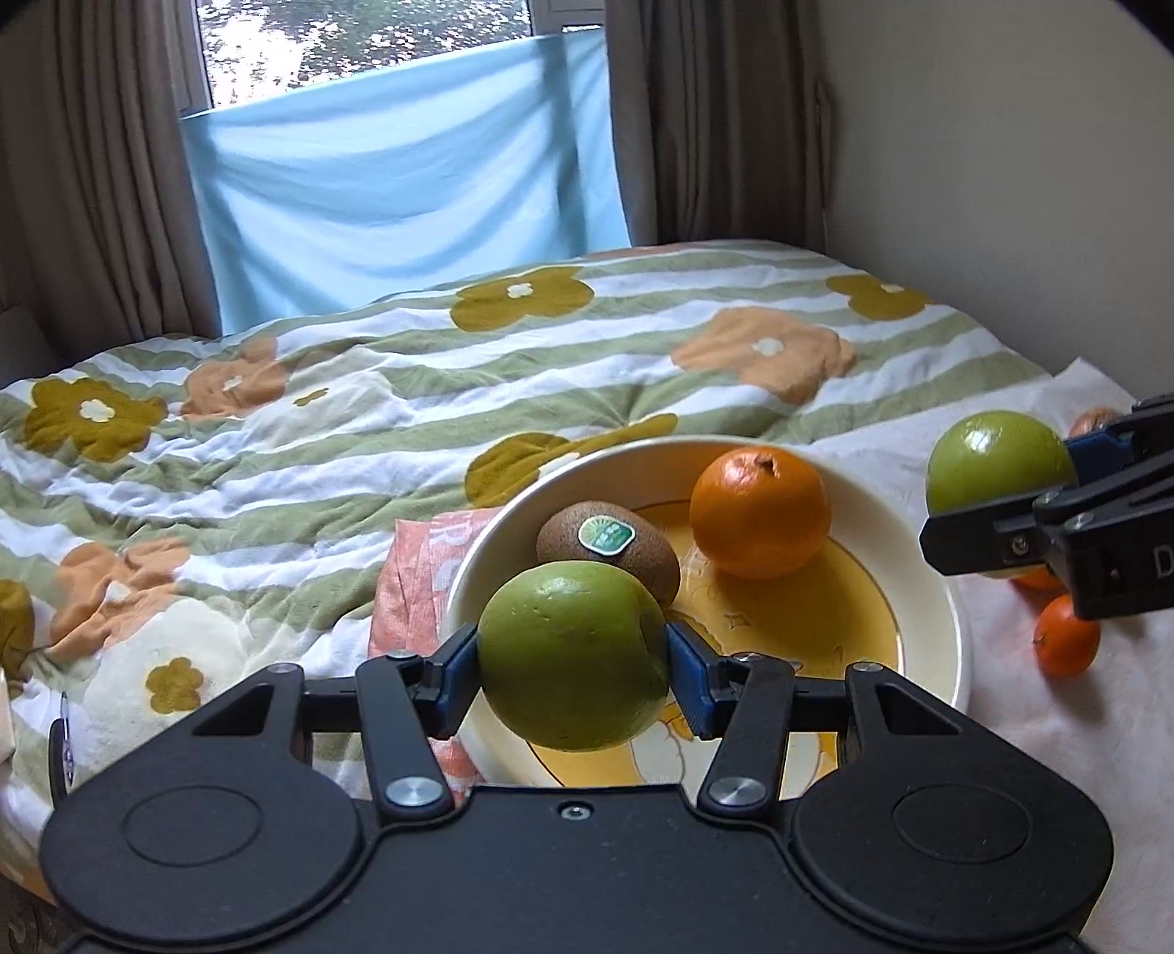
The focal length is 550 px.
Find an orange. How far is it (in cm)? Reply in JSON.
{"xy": [760, 511], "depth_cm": 20.3}
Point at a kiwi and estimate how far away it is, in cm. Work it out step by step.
Pixel: (646, 555)
Endpoints: (546, 522), (679, 568)
Size in pixels = sqrt((679 - 546)^2 + (568 - 522)^2) = 141 px
Real size ≈ 5.7 cm
Depth = focal length * real size / size in pixels = 550 * 5.7 / 141 = 22.2 cm
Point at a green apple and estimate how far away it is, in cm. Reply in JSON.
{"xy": [572, 647], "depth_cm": 11.8}
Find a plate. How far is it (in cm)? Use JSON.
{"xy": [866, 597], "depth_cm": 21.0}
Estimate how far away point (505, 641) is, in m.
0.123
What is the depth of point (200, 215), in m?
1.016
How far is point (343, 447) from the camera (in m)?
0.700
